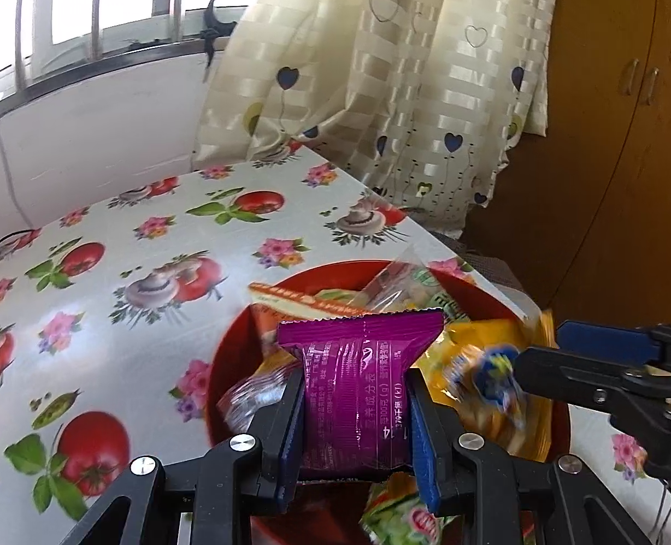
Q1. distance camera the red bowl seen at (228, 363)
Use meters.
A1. 0.184 metres

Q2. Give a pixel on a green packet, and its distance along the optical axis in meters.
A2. (409, 533), 0.108 metres

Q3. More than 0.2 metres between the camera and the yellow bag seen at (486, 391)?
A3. no

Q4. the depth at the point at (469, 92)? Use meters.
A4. 0.635 metres

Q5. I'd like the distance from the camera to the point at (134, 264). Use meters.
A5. 0.318 metres

